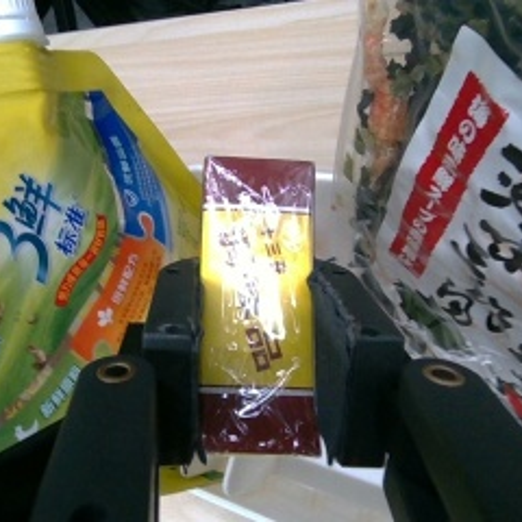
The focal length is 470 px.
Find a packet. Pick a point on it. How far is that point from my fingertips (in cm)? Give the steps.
Where the fingertips would meet: at (241, 288), depth ~ 11.2 cm
Packet: at (257, 216), depth ~ 11.5 cm
Ahead = object depth - fingertip depth = 11.5 - 11.2 = 0.3 cm
Right of the fingertips ~ 0.4 cm
Down from the fingertips ~ -1.7 cm
Straight-line distance = sqrt(ahead**2 + right**2 + down**2) = sqrt(0.3**2 + 0.4**2 + (-1.7)**2) = 1.8 cm
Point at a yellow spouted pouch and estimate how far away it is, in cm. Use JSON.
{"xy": [9, 214], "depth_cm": 12.9}
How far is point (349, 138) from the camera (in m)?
0.141
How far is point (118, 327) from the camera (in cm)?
16.6
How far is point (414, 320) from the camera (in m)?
0.173
